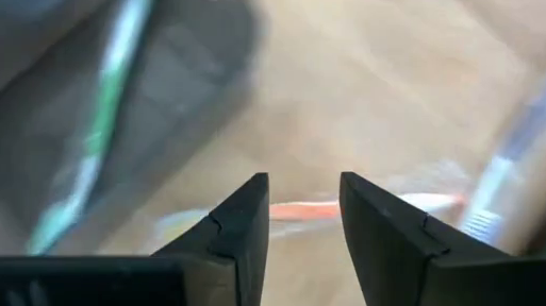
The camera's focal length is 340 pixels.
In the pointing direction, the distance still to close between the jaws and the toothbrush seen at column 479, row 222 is 0.07 m.
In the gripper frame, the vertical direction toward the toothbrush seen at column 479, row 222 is down.
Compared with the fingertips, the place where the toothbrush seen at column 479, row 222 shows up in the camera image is lower.
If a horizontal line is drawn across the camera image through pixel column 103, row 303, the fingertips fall above it.
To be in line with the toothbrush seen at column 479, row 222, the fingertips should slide 0.11 m right.
